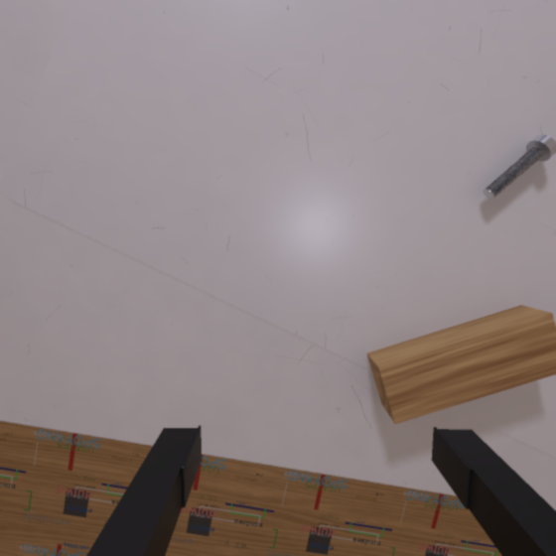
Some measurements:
- What's the range from the camera to the bolt at (x=533, y=153)? Answer in meters. Just the number.
= 0.202
- Range to the block at (x=465, y=362)? Answer in meters. Just the number.
= 0.201
- distance camera the spot at (x=9, y=102)
Answer in meters. Just the number.
= 0.203
- Please estimate how far the block at (x=465, y=362) lies from the bolt at (x=533, y=153). Answer in meters. Just the number.
= 0.130
- Find the distance between the spot at (x=358, y=359) and the spot at (x=54, y=454). Answer in meters. Just the number.
= 1.212
